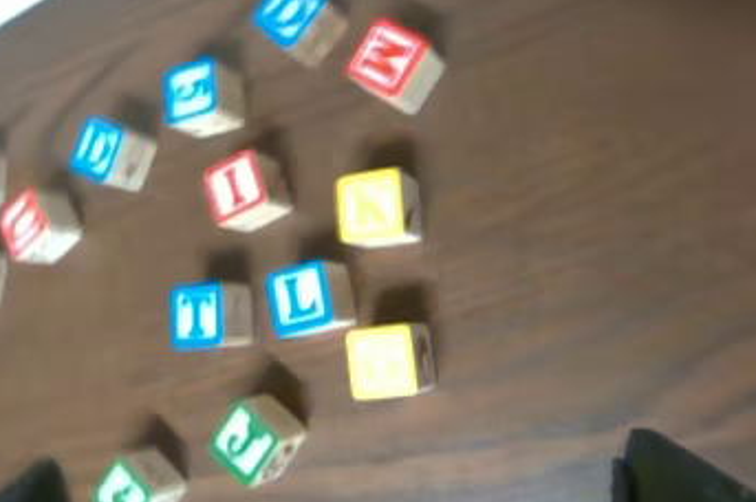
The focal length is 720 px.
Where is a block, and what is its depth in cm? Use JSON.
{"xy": [393, 67], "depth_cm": 32.5}
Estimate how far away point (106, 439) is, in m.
0.409
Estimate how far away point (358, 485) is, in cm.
34.4
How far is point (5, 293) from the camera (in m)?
0.453
